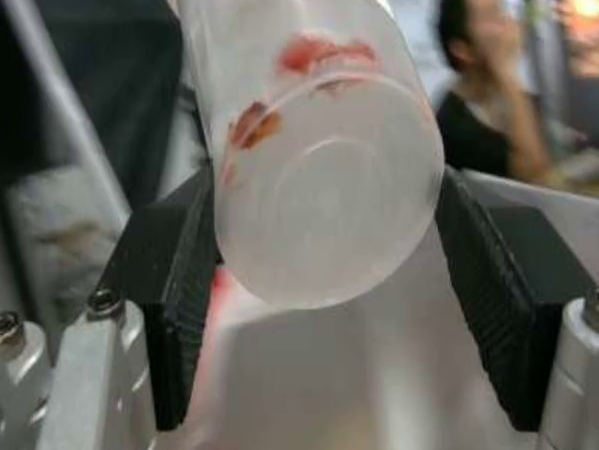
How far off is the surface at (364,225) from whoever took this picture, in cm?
Maybe 12.5 cm.
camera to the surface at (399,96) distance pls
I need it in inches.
Estimated at 4.3 in.
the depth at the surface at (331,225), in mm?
Roughly 123 mm from the viewpoint.
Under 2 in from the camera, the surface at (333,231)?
no
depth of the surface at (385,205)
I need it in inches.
It's 4.9 in away.
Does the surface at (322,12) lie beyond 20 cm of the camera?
no
